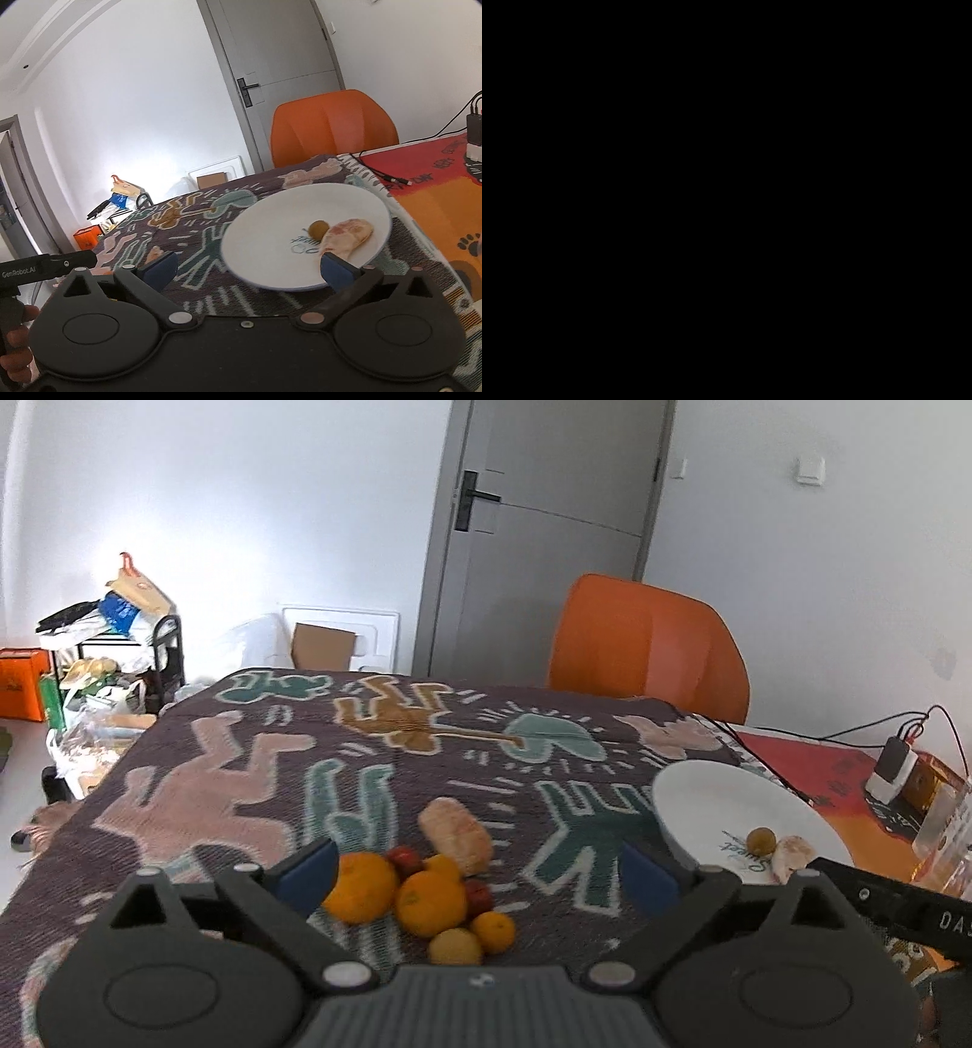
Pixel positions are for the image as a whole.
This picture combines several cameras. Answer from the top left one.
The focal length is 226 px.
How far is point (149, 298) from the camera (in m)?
0.07
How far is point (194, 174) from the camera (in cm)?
185.5
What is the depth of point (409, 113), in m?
0.81
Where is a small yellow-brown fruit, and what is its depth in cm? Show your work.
Location: (318, 229)
Edge pixels: (311, 238), (323, 220)
Apparent size = sqrt((323 - 311)^2 + (238 - 220)^2) = 22 px
Physical size: about 2.6 cm
Depth = focal length * physical size / apparent size = 226 * 2.6 / 22 = 26.7 cm
